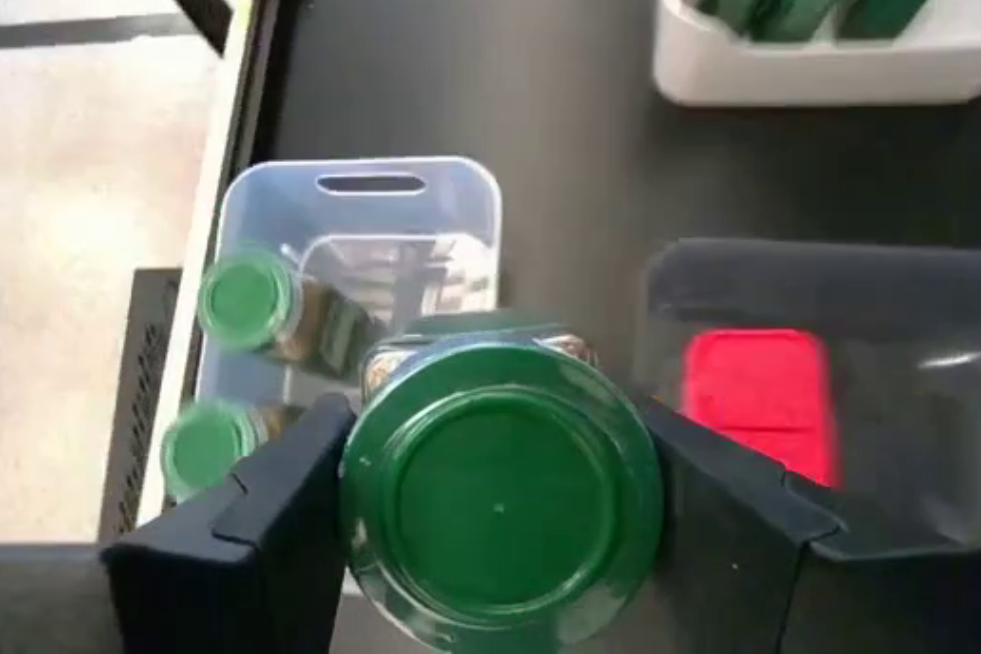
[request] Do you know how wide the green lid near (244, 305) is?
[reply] I'd estimate 4.1 cm.
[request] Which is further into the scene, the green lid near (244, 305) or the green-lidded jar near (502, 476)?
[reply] the green lid
